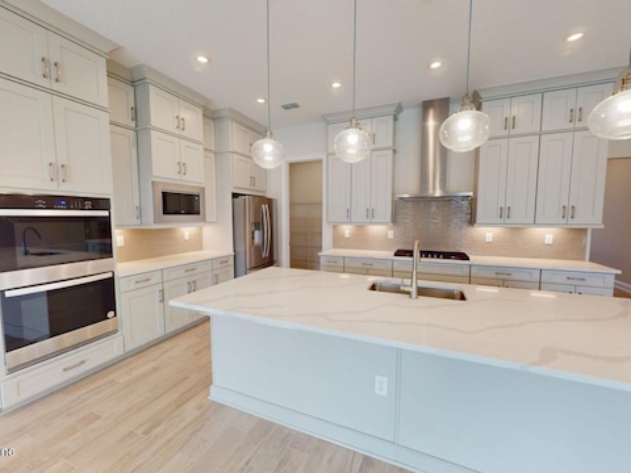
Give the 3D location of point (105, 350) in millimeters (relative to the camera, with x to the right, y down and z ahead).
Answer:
(-1842, 1000, 2465)

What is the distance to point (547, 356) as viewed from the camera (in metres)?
1.09

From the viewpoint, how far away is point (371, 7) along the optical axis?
1995 mm

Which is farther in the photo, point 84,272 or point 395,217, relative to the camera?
point 395,217

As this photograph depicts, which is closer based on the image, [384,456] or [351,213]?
[384,456]

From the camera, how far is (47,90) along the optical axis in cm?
206

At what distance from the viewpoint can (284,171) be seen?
183 inches

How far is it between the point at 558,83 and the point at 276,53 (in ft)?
9.59

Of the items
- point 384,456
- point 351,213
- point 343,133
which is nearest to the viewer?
point 384,456

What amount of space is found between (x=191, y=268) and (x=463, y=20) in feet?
11.3

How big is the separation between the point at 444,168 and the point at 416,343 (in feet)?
10.1

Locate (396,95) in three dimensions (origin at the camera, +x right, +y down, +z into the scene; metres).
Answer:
(0.97, -1.70, 3.44)

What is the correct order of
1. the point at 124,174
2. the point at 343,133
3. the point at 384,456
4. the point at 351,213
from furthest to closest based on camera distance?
1. the point at 351,213
2. the point at 124,174
3. the point at 343,133
4. the point at 384,456

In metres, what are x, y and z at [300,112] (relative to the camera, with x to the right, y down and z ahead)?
(-0.21, -1.73, 3.96)

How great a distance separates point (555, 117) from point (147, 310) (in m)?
4.75

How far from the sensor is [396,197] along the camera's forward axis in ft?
12.7

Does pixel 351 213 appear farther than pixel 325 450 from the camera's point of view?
Yes

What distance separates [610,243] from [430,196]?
492cm

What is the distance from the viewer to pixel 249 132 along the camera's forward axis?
14.1 feet

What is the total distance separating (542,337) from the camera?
4.13 ft

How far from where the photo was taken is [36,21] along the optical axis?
197 centimetres

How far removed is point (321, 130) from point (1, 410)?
4.40m

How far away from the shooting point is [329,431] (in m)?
1.78
